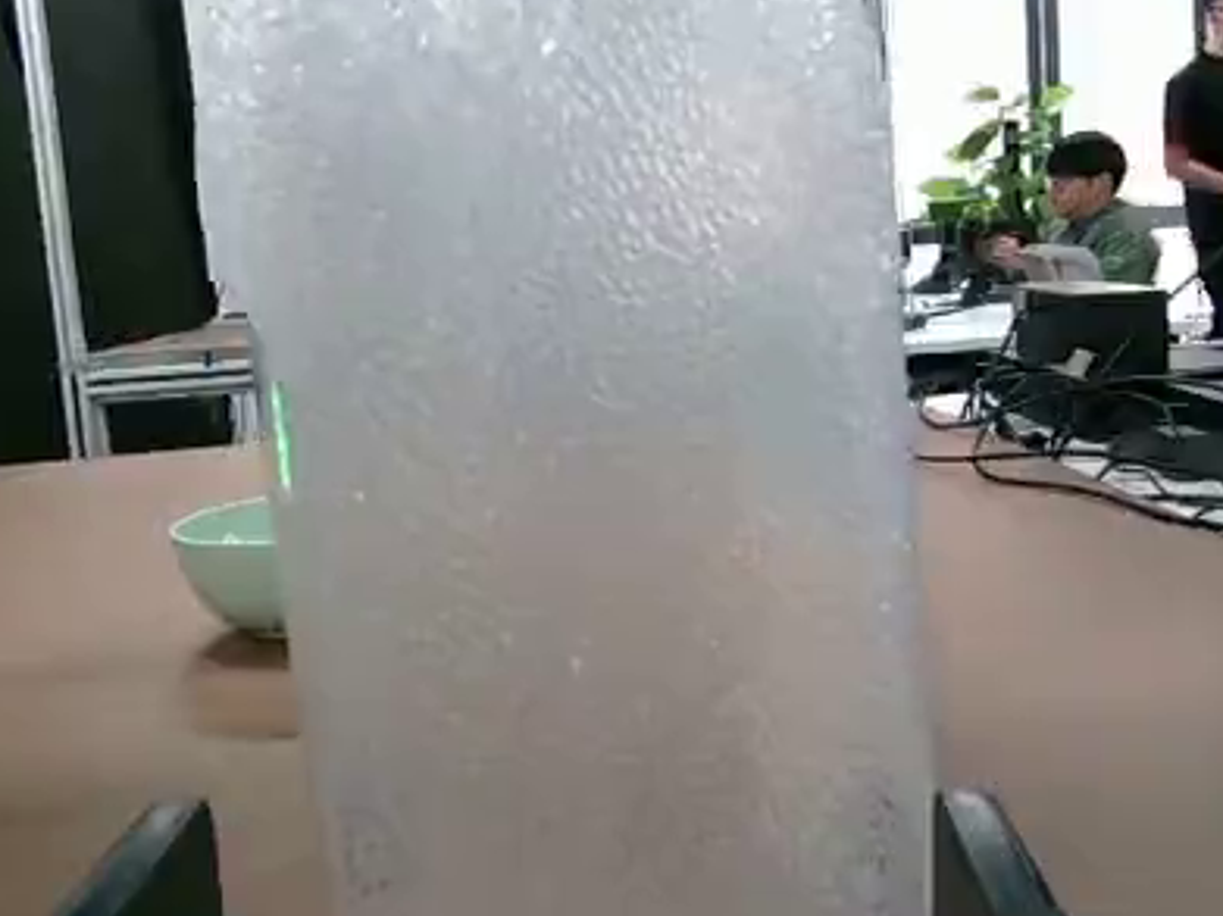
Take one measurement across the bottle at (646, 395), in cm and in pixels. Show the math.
Real size ≈ 7.3 cm
Edges: (278, 423), (901, 376)
Size in the image = √((901 - 278)² + (423 - 376)²) = 625 px
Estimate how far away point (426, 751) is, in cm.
13.6
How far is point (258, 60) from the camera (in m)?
0.132
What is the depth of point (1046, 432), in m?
1.013
